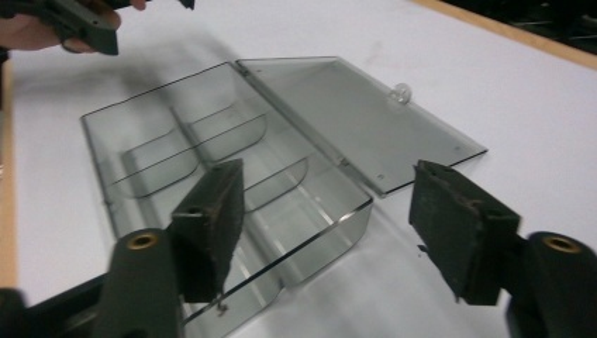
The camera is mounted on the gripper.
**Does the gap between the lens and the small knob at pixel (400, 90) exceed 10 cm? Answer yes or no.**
Yes

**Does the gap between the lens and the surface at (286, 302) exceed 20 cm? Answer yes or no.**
No

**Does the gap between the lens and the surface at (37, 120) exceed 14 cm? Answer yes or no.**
Yes

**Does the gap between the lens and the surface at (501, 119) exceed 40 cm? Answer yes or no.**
No

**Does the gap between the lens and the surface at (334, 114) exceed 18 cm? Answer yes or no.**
Yes

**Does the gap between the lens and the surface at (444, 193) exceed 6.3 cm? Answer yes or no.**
Yes

